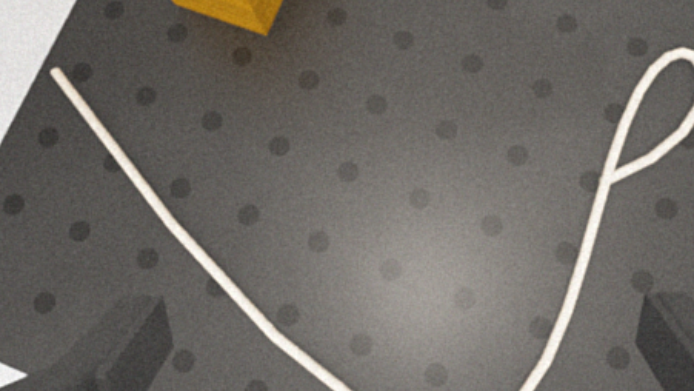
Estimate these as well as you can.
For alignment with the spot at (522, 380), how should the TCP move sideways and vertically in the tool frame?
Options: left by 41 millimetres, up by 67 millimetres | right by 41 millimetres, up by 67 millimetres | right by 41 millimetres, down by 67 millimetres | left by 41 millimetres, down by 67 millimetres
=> right by 41 millimetres, down by 67 millimetres
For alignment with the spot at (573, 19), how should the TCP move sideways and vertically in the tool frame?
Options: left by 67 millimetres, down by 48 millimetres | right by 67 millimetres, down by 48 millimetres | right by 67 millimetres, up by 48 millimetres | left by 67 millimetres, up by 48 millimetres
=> right by 67 millimetres, up by 48 millimetres
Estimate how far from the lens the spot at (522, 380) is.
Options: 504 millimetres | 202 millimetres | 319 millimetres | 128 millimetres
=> 202 millimetres
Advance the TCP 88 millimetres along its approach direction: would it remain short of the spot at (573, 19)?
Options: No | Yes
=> Yes
